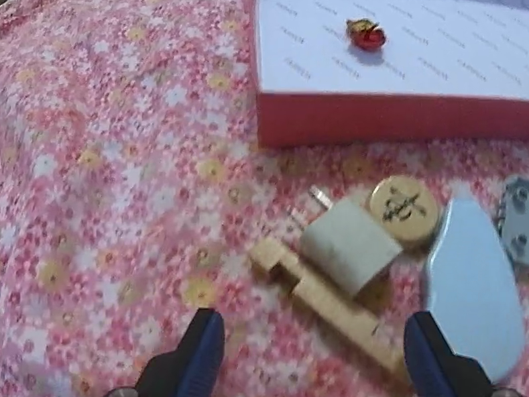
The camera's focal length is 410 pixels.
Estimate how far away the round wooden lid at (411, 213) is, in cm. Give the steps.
True size ≈ 3.0 cm
Opposite edges: (380, 182), (432, 234)
Apparent size = √((432 − 380)² + (234 − 182)²) = 74 px
Depth = focal length × true size / apparent size = 410 × 3.0 / 74 = 16.6 cm
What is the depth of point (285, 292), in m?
0.154
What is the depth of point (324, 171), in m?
0.185
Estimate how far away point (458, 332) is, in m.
0.133
